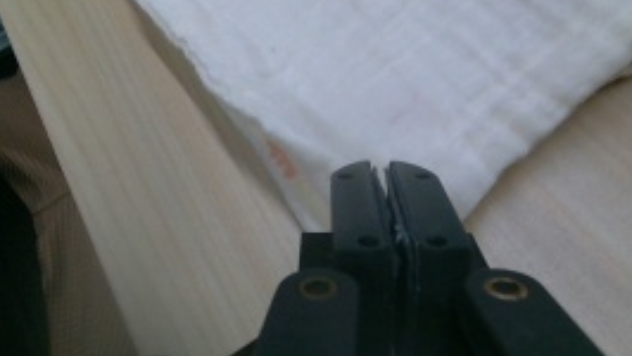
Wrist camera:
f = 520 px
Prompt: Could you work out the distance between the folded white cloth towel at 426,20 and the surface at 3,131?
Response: I'd say 23.8 centimeters.

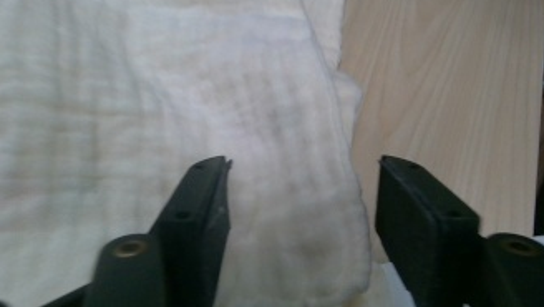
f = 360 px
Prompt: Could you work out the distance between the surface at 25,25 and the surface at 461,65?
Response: I'd say 19.8 centimeters.

